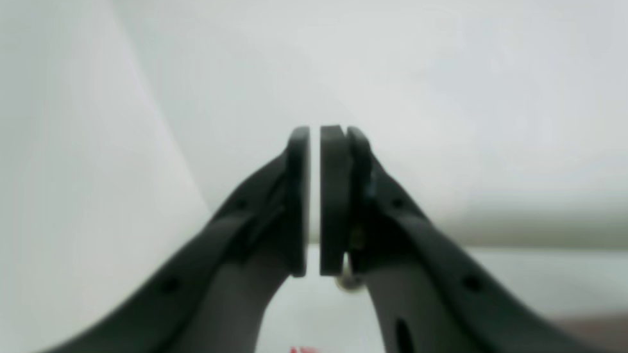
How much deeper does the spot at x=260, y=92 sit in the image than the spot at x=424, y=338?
0.489 m

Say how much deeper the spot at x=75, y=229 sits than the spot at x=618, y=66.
0.120 m

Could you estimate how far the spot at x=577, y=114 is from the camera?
0.458 m

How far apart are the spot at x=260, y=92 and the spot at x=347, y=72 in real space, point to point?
0.146 m

